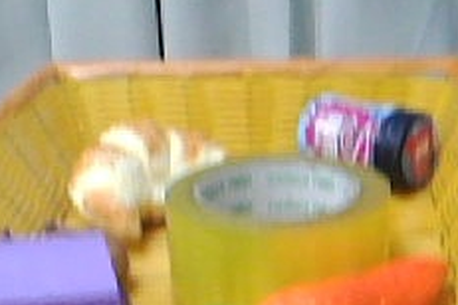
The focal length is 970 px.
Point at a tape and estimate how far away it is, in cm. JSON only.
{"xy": [256, 224], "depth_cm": 43.3}
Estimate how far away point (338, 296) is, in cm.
39.1
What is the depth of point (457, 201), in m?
0.530
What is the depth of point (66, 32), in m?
0.778
